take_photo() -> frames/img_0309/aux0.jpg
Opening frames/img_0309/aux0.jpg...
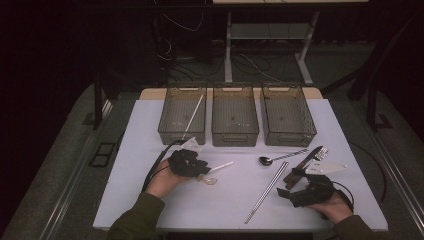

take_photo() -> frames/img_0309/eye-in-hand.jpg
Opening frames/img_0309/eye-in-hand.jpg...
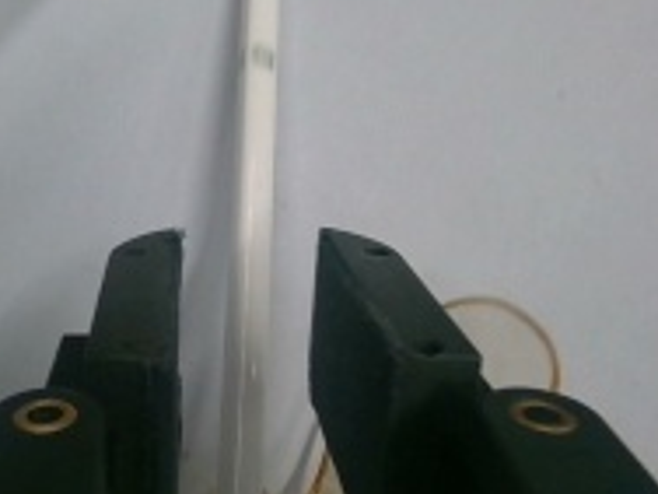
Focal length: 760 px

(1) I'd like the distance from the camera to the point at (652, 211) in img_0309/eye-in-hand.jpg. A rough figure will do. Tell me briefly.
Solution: About 178 mm from the camera.
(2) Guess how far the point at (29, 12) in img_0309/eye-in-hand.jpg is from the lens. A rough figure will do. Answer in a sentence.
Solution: It's 151 mm away.
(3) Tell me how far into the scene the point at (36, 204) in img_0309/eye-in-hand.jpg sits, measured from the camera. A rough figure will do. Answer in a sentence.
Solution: Its depth is about 135 mm.
